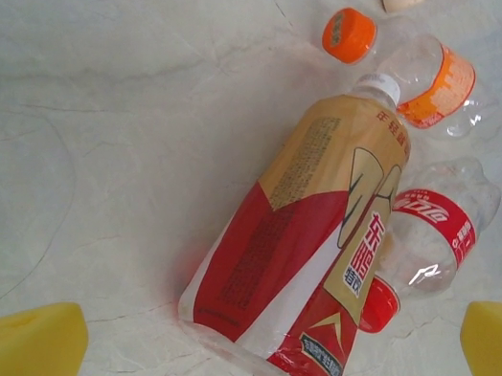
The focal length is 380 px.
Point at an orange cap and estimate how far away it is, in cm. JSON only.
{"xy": [349, 34], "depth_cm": 22.4}
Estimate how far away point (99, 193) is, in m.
0.161
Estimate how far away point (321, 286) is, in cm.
14.7
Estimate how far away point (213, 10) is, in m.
0.209
